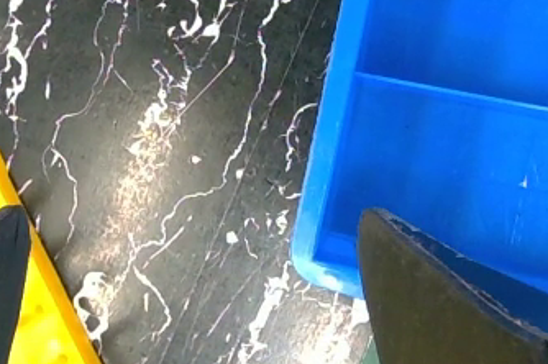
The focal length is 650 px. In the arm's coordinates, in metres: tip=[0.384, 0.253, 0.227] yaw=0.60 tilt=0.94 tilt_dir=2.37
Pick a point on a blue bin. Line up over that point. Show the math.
Blue bin: at (478, 40)
Going straight down, the gripper lands at: (302, 187)
Gap right in the image ≈ 0.092 m
Gap up in the image ≈ 0.075 m
Image right, in the arm's axes = (cos(yaw), sin(yaw)) = (cos(0.60), sin(0.60)) = (0.825, 0.565)
Image up, in the arm's axes = (-sin(yaw), cos(yaw)) = (-0.565, 0.825)
Move = gap right × image right + gap up × image up = 0.092 × (0.825, 0.565) + 0.075 × (-0.565, 0.825) = (0.034, 0.114) m
Target = tip + move = (0.384, 0.253) + (0.034, 0.114) = (0.418, 0.367) m
Distance to move = √(0.034² + 0.114²) = 0.119 m
Lined up to begin with (within 0.02 m)? 0.119 ≥ 0.02, so no
